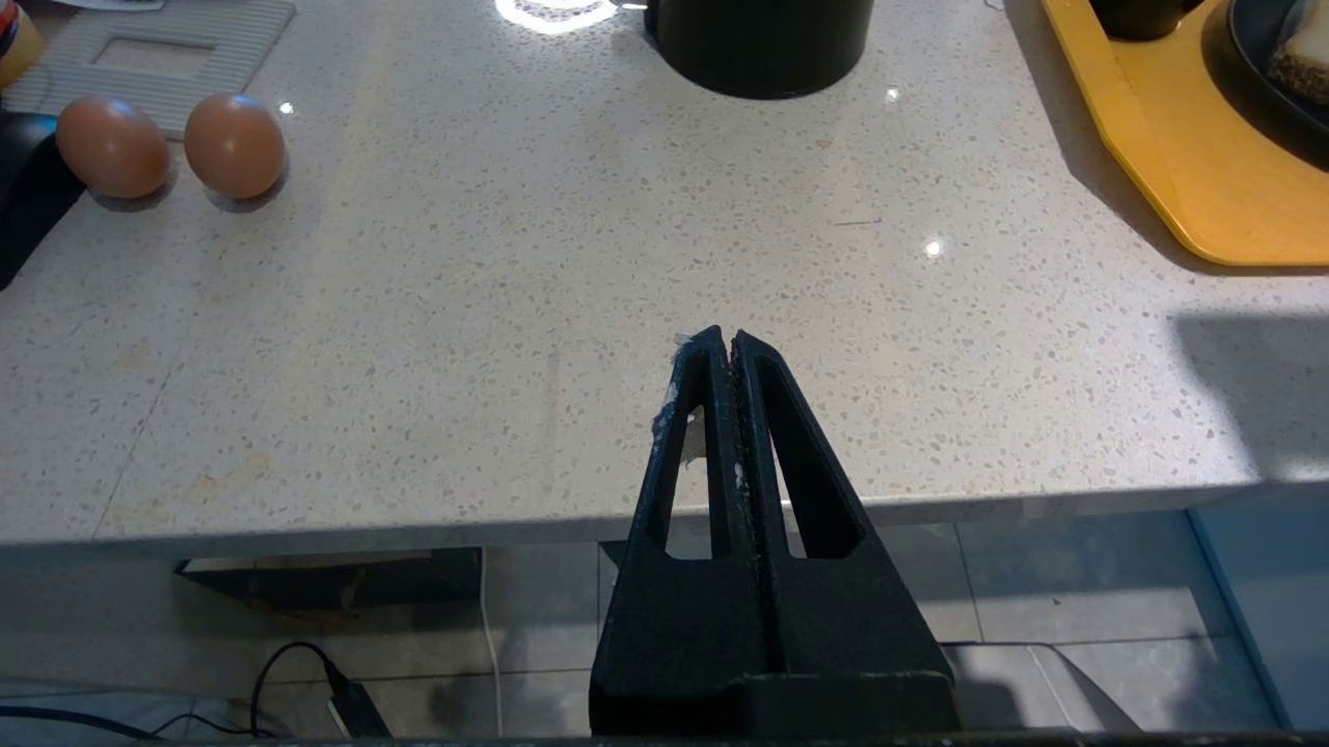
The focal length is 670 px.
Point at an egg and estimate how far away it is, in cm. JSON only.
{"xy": [233, 133], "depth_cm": 33.0}
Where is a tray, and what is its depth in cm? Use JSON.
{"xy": [1233, 193], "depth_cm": 36.2}
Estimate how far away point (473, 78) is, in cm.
39.8
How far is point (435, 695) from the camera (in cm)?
106.9
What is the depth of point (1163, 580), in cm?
109.7
